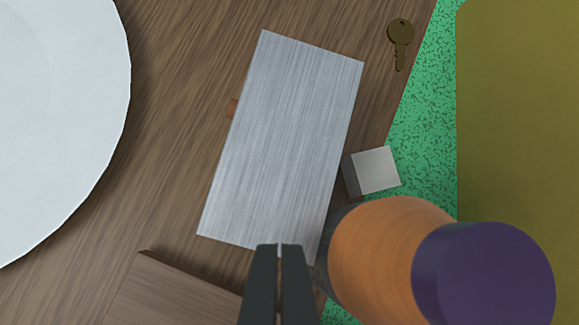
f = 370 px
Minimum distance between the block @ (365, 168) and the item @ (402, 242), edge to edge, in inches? 0.4
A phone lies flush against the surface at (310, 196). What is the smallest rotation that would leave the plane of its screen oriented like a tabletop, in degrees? 0
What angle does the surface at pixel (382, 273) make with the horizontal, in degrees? 68
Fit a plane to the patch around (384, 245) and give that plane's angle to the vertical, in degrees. 22
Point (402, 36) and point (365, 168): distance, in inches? 4.3
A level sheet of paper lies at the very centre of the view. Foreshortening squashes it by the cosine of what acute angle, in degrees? 13
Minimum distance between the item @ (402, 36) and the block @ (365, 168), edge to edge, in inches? 2.5
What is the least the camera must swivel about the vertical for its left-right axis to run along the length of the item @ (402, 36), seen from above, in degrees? 75
